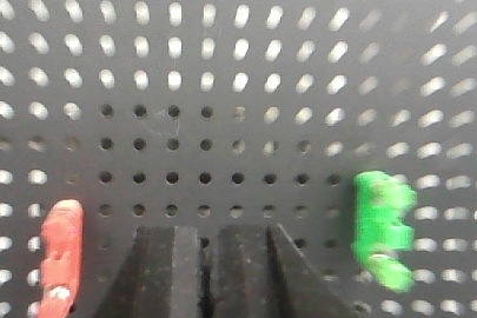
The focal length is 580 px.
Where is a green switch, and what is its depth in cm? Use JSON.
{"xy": [384, 229], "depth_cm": 24.8}
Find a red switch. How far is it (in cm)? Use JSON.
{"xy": [61, 264], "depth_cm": 24.5}
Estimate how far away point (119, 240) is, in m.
0.274
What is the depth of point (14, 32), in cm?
26.8
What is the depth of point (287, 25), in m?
0.276
